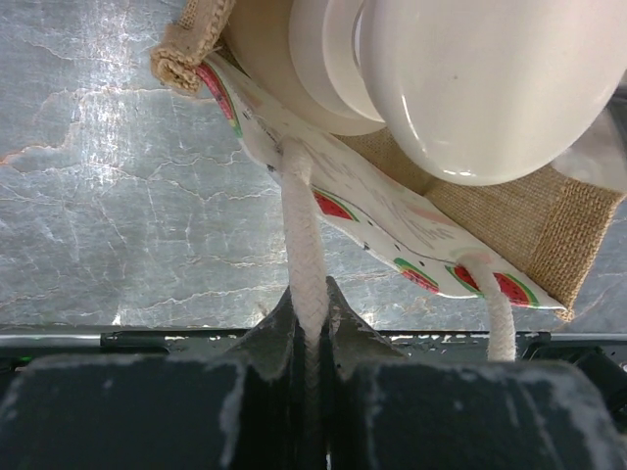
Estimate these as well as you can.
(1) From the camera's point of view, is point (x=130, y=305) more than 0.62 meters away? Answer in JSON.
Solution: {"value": false}
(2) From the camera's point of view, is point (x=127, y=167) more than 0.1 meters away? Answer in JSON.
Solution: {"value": true}
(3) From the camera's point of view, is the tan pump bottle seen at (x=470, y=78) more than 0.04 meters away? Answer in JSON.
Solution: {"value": true}
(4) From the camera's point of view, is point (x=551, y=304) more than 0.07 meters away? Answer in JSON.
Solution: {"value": true}
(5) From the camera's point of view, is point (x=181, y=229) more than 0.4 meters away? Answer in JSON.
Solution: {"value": false}
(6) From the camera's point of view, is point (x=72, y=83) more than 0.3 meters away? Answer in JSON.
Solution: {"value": false}
